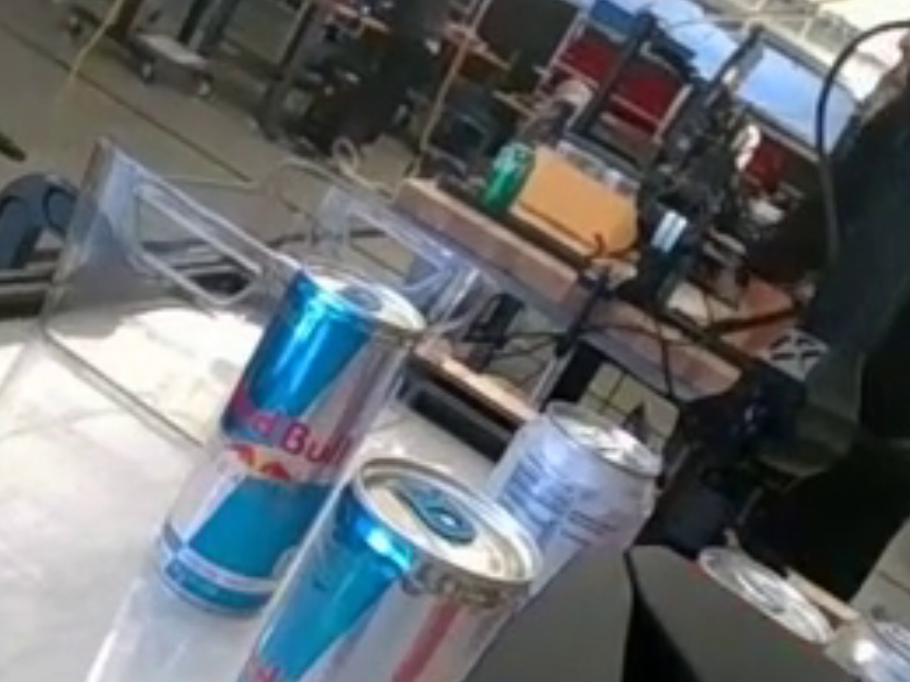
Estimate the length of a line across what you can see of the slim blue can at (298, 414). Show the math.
Physical size ≈ 14.1 cm
Opposite edges: (198, 604), (370, 280)
Apparent size = √((370 − 198)² + (604 − 280)²) = 367 px
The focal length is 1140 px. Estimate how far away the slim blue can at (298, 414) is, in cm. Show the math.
Distance = focal length × physical size ÷ apparent size = 1140 × 14.1 ÷ 367 = 43.8 cm
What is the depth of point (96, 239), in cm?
56.8
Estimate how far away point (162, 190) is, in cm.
55.5
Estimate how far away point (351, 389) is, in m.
0.437
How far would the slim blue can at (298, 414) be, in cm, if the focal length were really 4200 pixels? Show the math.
Distance = focal length × physical size ÷ apparent size = 4200 × 14.1 ÷ 367 = 161.4 cm
